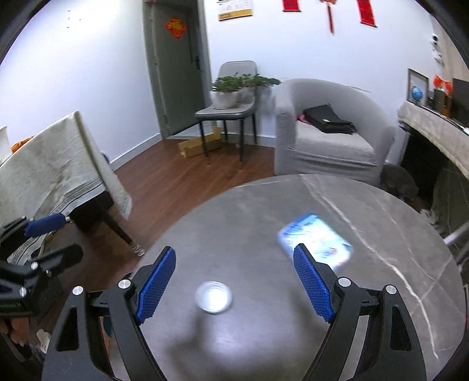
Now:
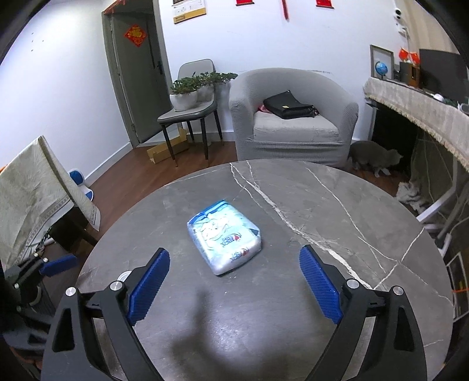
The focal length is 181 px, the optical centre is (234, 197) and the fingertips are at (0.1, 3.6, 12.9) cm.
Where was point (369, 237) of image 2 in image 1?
[417, 258]
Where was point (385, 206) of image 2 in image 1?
[426, 233]
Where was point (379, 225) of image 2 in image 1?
[423, 249]
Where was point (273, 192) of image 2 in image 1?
[345, 210]
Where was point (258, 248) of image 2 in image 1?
[346, 262]
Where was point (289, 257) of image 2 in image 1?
[366, 271]
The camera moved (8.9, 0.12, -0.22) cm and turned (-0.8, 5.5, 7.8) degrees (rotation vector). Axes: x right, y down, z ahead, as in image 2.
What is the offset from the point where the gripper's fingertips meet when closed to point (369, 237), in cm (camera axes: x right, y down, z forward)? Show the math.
Match in image 1: (417, 258)
Lens distortion: too large to triangulate
Depth ≈ 16.1 cm
Right of the camera ≈ 15.6 cm
Down from the camera ≈ 4.6 cm
Offset = (right, down, depth) - fingertips = (15.6, 4.6, 16.1) - (0.1, 3.6, 12.9) = (15.5, 1.0, 3.2) cm
Between the fingers? no
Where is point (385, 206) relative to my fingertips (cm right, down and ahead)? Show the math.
Match in image 1: (426, 233)
Lens distortion: too large to triangulate
Depth ≈ 18.9 cm
Right of the camera ≈ 21.6 cm
Down from the camera ≈ 1.3 cm
Offset = (right, down, depth) - fingertips = (21.6, 1.3, 18.9) - (0.1, 3.6, 12.9) = (21.5, -2.3, 6.0) cm
Between the fingers? no
